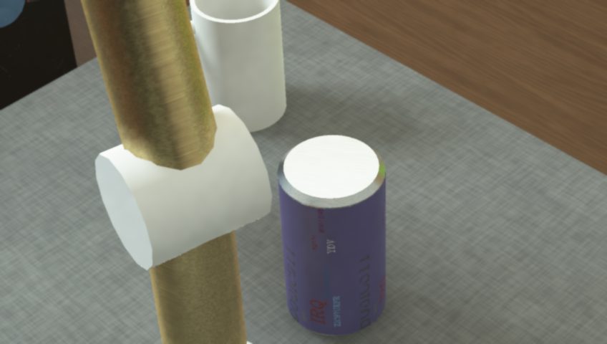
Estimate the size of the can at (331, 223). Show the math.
Actual span: about 13.2 cm
Endpoints: (331, 135), (331, 335)
Span in pixels = 335 - 135 = 200 px
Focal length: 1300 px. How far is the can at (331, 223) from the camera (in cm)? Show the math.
Depth = focal length * actual span / span in pixels = 1300 * 13.2 / 200 = 85.8 cm
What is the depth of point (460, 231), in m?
0.92
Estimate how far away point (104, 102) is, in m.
1.04
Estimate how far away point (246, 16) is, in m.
1.01
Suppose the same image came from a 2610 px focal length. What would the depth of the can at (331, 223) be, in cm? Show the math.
Depth = focal length * actual span / span in pixels = 2610 * 13.2 / 200 = 172.3 cm
